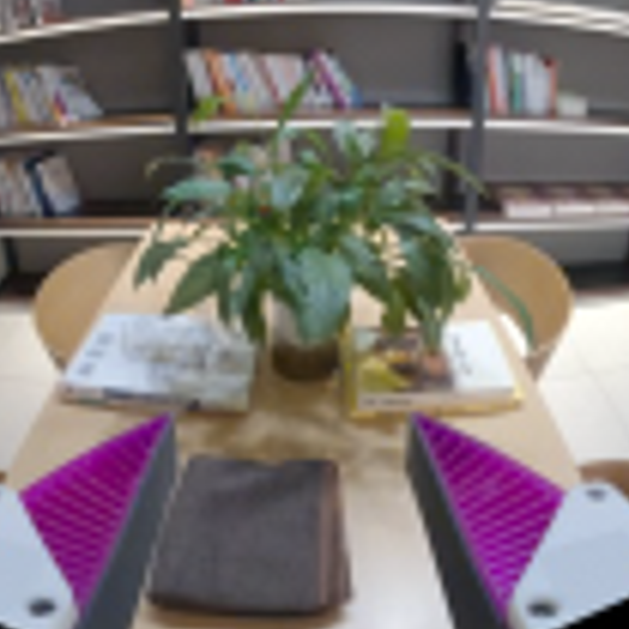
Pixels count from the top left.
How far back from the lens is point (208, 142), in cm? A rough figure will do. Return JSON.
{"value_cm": 202}
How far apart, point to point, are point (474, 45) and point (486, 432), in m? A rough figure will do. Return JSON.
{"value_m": 1.51}
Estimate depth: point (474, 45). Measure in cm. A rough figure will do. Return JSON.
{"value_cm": 162}
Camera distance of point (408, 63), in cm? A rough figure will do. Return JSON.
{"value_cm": 190}
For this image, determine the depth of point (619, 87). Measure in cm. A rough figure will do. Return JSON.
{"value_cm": 194}
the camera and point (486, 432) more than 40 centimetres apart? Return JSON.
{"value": true}
